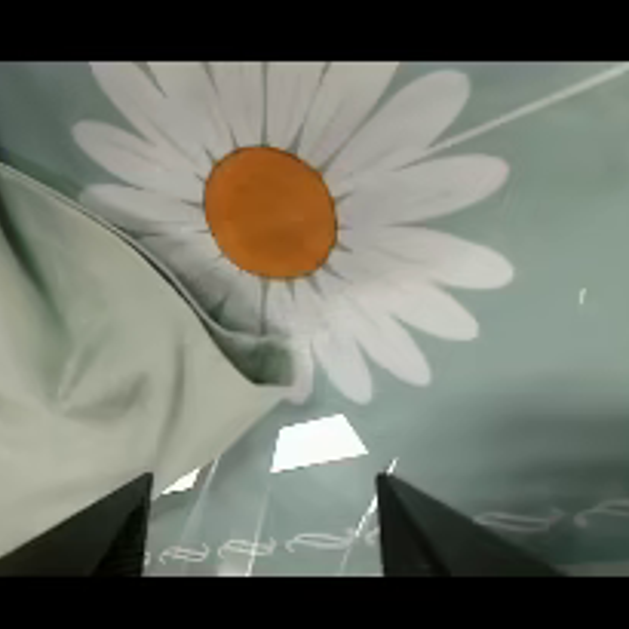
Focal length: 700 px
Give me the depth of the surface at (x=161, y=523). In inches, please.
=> 10.7 inches
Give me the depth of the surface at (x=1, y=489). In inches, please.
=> 11.7 inches
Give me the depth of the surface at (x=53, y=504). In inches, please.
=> 11.4 inches
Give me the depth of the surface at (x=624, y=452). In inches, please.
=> 7.3 inches
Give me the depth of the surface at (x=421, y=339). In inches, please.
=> 7.4 inches
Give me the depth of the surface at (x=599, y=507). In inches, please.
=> 7.8 inches
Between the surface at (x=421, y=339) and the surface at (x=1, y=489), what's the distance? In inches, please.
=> 8.3 inches
